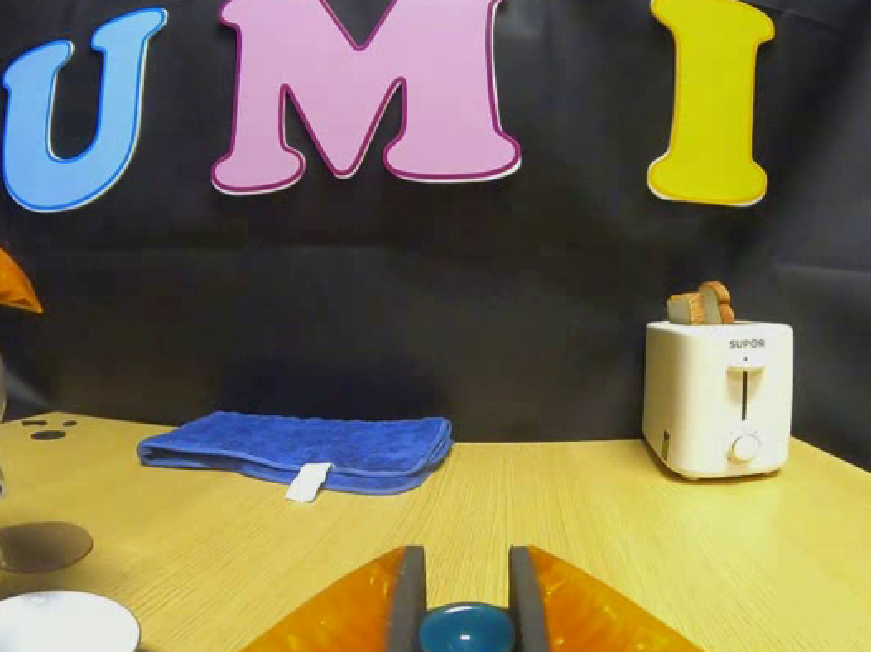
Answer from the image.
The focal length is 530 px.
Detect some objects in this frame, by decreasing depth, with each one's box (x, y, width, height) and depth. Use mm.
1. blue letter U: [3, 7, 164, 206], 581 mm
2. blue towel: [137, 412, 315, 83], 553 mm
3. white toaster: [642, 321, 151, 157], 456 mm

